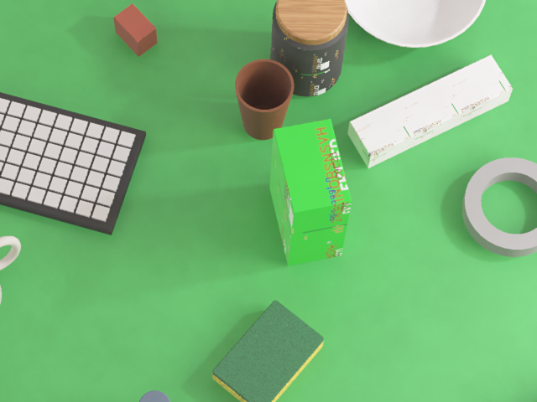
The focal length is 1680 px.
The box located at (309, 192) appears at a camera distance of 1.75 meters.
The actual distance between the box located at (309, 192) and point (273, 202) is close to 0.16 meters.
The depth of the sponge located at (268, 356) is 1.83 meters.
